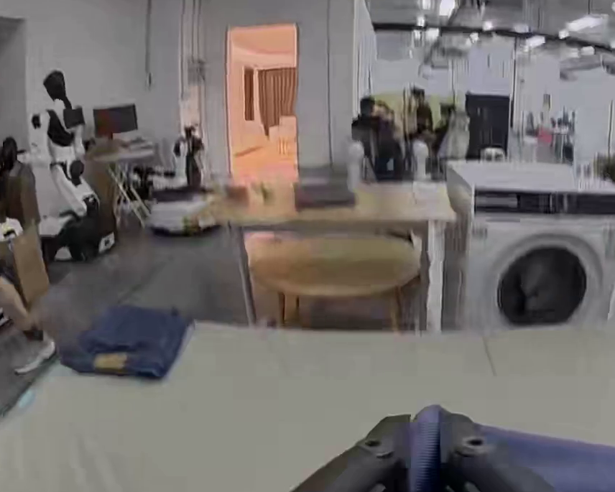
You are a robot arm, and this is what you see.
Is pixel x=174, y=16 more than 2 metres from where the picture was taken? Format: JSON
Answer: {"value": true}
Say the depth of pixel x=80, y=422. [meters] Format: JSON
Answer: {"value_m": 0.67}
Let me check the distance from pixel x=327, y=368 to pixel x=409, y=67. [meters] Format: JSON
Answer: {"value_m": 7.54}
Say whether pixel x=104, y=353 is located less than 0.67 metres from the camera that shot this. Format: JSON
Answer: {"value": false}
Camera-to-pixel x=327, y=368 range (meters)? Format: JSON
Answer: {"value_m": 0.83}
need distance pixel x=187, y=141 to pixel x=80, y=422
[meters] Format: JSON
Answer: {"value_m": 3.13}
For this image, determine the depth of pixel x=409, y=67. [meters] Format: JSON
Answer: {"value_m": 7.16}
From where this photo was taken, how far away is pixel x=92, y=179 (meters)? Format: JSON
Answer: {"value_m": 4.08}
